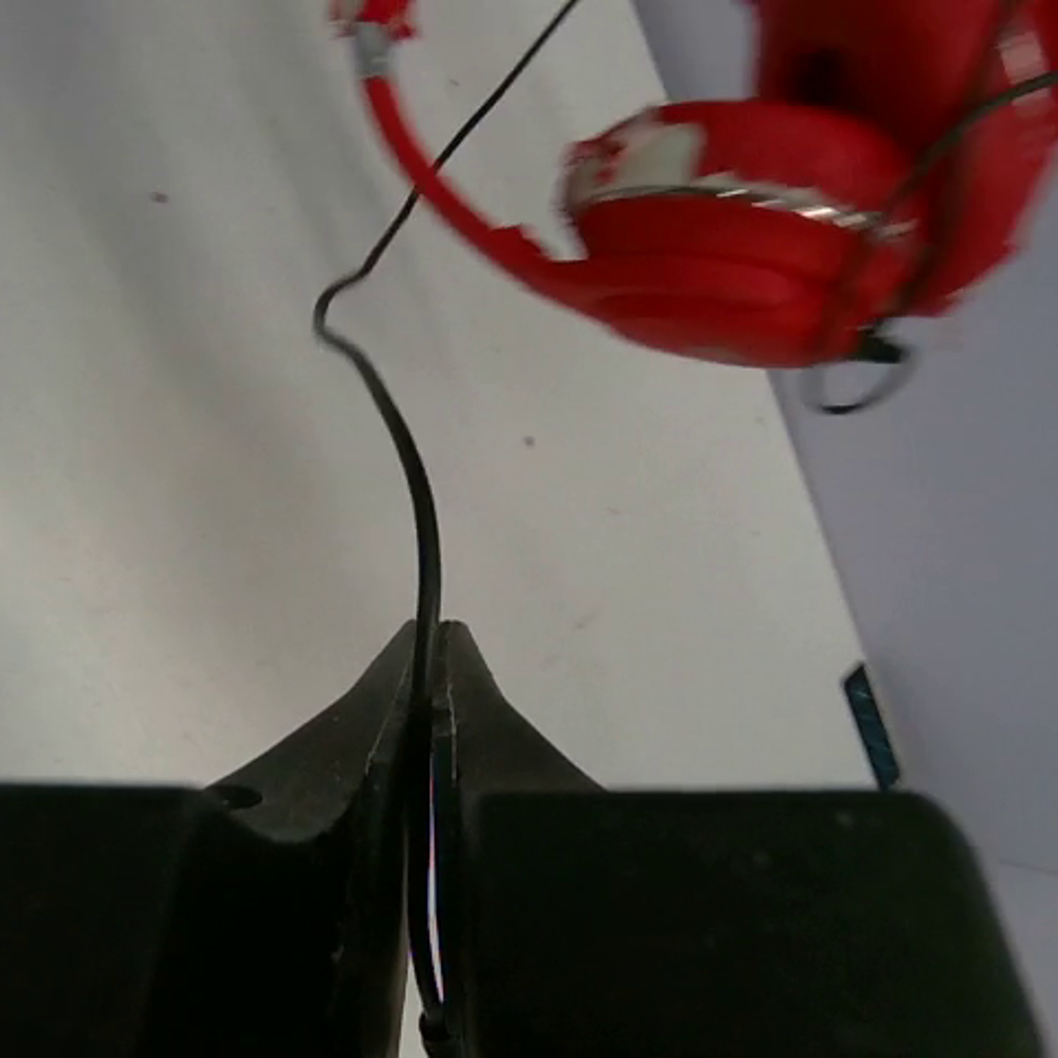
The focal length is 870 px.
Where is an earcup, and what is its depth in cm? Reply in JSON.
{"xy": [717, 214], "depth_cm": 19.2}
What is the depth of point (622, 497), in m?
0.539
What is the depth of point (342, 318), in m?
0.443
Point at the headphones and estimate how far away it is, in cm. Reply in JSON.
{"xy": [761, 230], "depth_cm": 19.2}
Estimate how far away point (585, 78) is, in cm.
53.8
